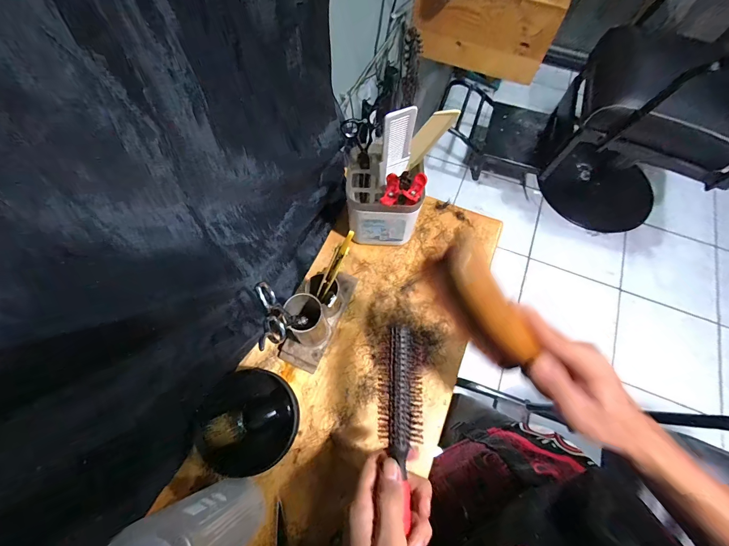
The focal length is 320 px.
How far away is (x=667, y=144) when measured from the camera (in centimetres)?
108.5

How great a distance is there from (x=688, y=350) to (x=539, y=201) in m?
0.844

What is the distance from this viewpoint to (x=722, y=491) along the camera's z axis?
0.251m

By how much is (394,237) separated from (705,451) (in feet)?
2.519

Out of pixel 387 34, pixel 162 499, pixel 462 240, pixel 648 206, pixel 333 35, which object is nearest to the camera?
pixel 162 499

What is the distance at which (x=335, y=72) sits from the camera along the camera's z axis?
2.084 ft

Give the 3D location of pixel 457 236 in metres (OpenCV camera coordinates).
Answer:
(0.134, -0.053, 0.464)

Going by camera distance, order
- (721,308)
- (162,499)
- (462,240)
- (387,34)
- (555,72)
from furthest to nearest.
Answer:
1. (555,72)
2. (721,308)
3. (387,34)
4. (462,240)
5. (162,499)

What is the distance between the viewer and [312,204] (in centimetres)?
39.6

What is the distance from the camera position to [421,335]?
40.0 centimetres

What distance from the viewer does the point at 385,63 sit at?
0.746 m

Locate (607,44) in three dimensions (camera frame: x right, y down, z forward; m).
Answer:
(0.906, -0.851, 1.198)

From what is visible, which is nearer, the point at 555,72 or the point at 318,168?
the point at 318,168

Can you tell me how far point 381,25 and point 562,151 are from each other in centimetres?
109.0

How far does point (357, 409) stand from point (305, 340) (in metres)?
0.098

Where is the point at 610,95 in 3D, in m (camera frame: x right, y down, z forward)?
(0.835, -0.602, 1.092)

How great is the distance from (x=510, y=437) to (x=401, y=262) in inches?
11.17

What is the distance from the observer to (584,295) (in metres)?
1.406

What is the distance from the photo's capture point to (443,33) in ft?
2.665

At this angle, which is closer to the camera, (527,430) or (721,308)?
(527,430)

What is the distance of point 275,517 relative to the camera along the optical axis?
0.325 meters

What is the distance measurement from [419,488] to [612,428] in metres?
0.158
